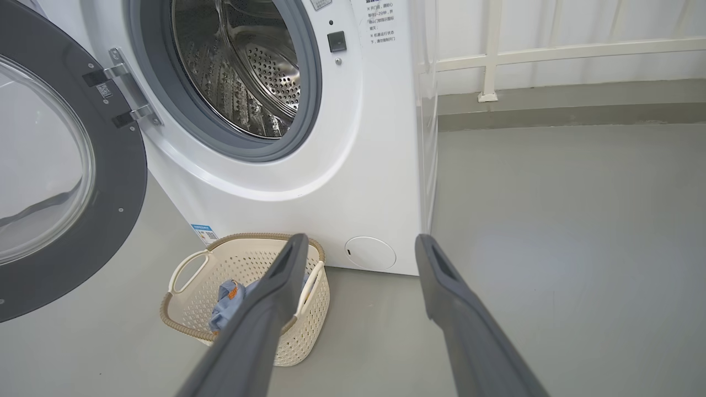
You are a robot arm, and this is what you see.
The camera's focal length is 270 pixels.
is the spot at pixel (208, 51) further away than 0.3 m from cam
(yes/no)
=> Yes
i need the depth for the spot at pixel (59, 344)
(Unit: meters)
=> Roughly 0.638 m from the viewpoint.
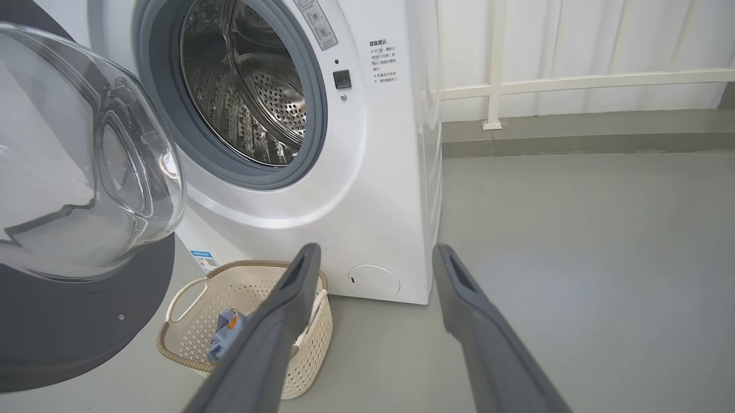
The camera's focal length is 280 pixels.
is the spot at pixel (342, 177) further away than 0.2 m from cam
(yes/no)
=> Yes
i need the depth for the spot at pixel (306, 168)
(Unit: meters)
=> Roughly 0.469 m from the viewpoint.
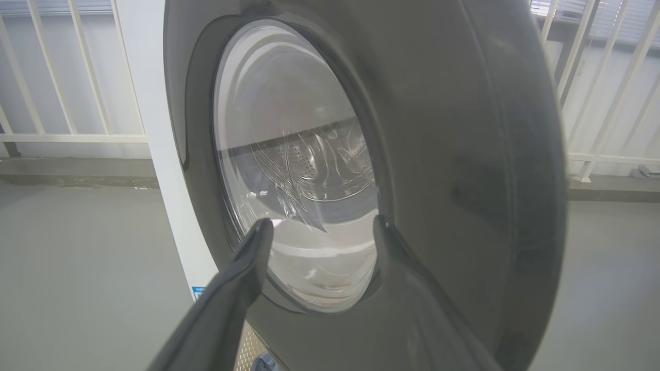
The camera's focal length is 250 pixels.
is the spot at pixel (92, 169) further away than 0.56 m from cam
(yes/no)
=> Yes
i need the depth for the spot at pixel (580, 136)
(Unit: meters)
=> Roughly 1.259 m from the viewpoint.
